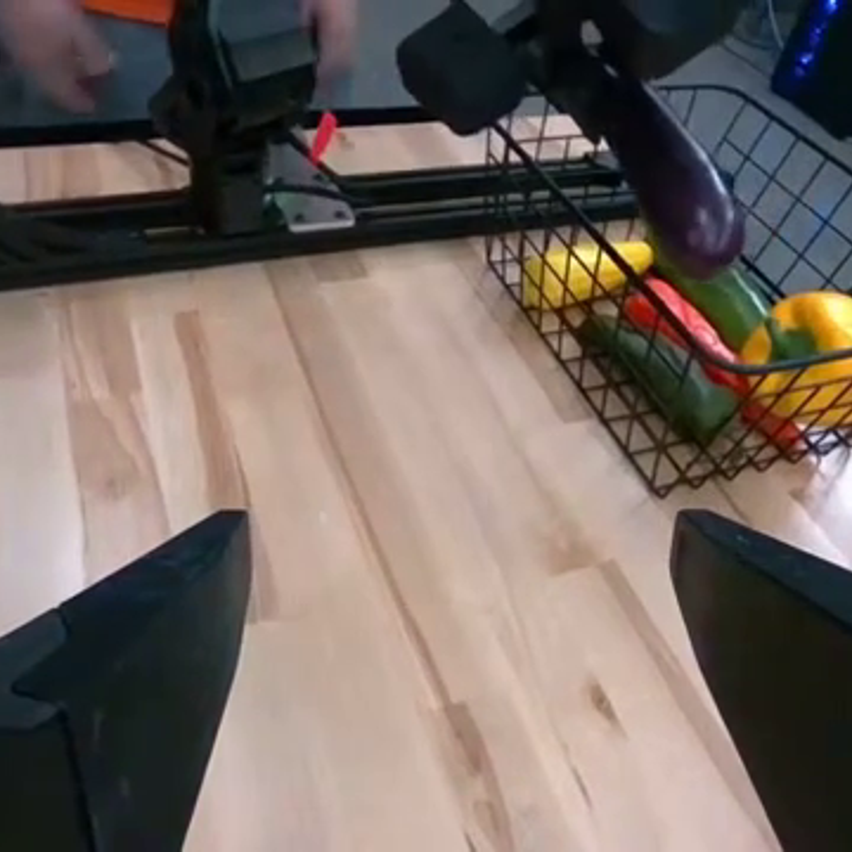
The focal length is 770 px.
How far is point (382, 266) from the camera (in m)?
0.572
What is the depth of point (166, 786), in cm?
7.8
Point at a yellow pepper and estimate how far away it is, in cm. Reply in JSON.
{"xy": [829, 394], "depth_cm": 44.5}
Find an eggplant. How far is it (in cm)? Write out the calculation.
Position in the image: (692, 214)
Edges: (634, 189), (703, 152)
Apparent size = sqrt((703 - 634)^2 + (189 - 152)^2) = 78 px
Physical size: about 3.6 cm
Distance from the camera = focal length * physical size / apparent size = 770 * 3.6 / 78 = 35.5 cm
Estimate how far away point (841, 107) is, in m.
2.887
